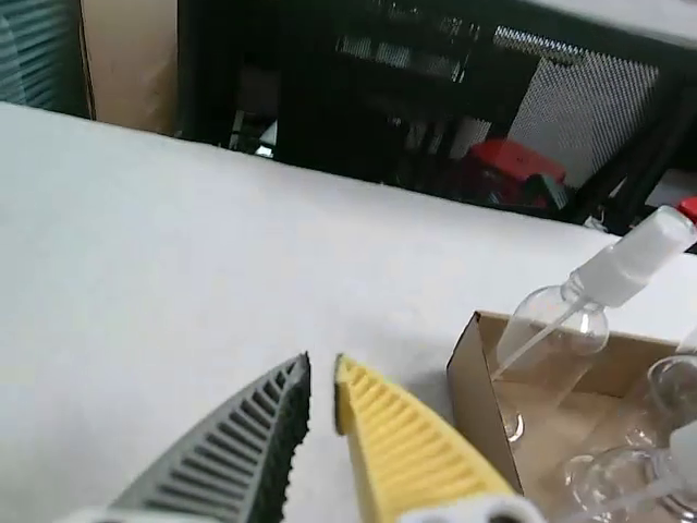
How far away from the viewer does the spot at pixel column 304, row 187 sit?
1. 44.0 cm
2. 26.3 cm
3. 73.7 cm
1

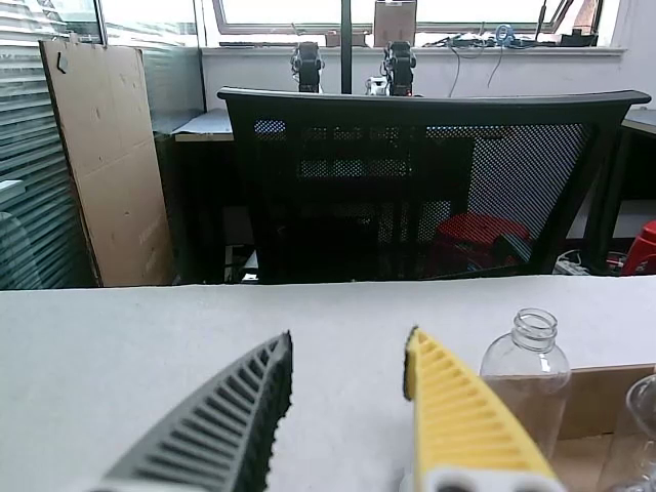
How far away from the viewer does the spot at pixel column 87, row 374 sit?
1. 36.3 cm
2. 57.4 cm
1

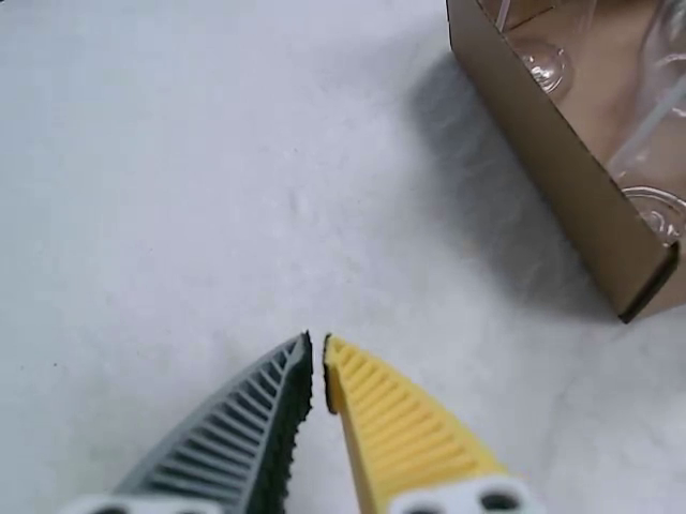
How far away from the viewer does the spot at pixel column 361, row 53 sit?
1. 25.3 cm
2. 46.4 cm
1

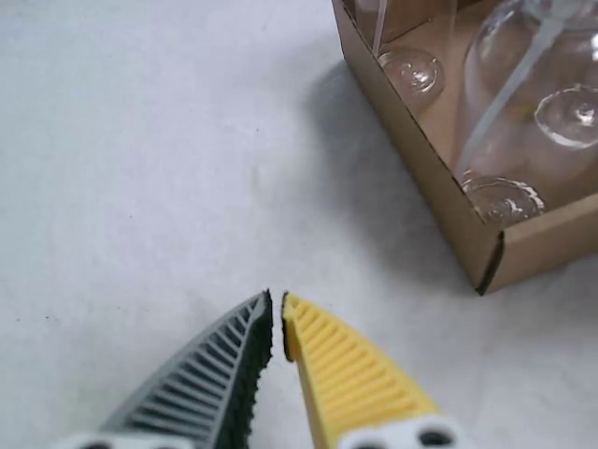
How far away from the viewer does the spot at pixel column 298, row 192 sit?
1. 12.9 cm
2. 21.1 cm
2

